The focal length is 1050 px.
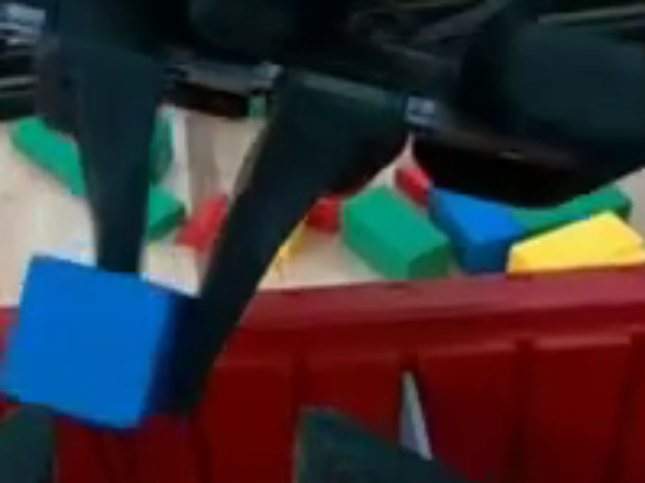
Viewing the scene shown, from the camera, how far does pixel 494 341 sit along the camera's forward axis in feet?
1.042

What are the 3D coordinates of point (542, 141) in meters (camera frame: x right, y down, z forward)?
(0.049, -0.023, 0.260)

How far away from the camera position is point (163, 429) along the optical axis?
0.328 m

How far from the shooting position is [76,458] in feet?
1.095

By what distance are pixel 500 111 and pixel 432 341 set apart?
83 mm

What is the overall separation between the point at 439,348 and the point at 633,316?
5.4 centimetres

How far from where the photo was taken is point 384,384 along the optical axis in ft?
1.055

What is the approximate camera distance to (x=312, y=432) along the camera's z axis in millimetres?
103

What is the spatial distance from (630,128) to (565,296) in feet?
0.249

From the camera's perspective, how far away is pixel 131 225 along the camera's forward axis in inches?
9.05

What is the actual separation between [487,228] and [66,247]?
0.242m

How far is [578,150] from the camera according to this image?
0.261m

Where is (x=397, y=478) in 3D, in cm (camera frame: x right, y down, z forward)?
(0.6, 2.0, 9.0)

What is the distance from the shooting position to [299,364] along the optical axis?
0.316 metres

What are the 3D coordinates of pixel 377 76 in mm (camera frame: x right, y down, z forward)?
(11, -38, 249)

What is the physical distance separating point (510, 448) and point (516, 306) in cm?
5.1

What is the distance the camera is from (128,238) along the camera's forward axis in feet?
0.752
